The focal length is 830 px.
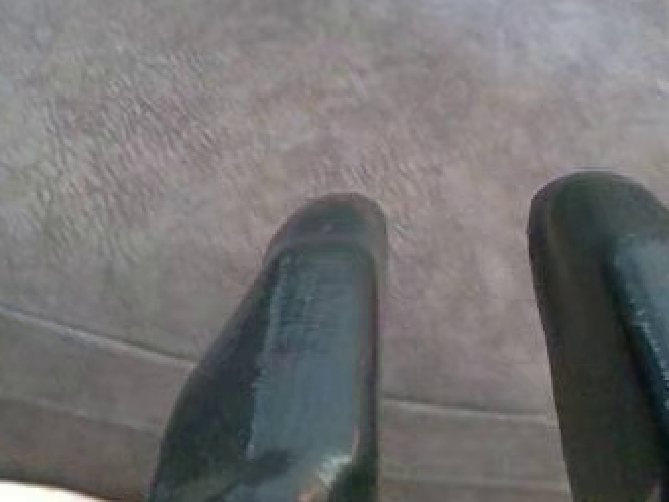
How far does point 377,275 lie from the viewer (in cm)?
7.7

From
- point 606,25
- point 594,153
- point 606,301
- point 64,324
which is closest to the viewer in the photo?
point 606,301

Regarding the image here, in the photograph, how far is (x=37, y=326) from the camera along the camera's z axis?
0.301m

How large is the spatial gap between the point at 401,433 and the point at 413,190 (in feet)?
0.324

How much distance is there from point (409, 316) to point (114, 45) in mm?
157

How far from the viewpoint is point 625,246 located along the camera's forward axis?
72 millimetres

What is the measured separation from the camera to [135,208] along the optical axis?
30.2 centimetres

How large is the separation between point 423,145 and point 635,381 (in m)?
0.275

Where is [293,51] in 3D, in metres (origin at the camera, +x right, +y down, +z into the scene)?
(-0.017, -0.083, 0.339)

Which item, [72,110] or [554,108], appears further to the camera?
[554,108]

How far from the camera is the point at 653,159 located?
14.39 inches

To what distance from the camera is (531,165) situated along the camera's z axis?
1.125 ft

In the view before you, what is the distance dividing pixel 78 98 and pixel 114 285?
0.073m

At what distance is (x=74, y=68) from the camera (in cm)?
31.6

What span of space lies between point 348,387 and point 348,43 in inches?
11.92

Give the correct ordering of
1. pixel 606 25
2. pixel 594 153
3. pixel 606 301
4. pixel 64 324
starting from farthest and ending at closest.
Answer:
pixel 606 25 > pixel 594 153 > pixel 64 324 > pixel 606 301

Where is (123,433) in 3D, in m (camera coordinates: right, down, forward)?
(-0.085, 0.073, 0.330)

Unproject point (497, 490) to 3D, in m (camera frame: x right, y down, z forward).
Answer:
(0.070, 0.103, 0.351)

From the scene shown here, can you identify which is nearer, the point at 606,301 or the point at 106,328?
the point at 606,301

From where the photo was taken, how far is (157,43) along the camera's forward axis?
32.8 centimetres

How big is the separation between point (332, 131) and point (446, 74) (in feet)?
0.205

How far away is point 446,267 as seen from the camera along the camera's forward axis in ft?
1.047
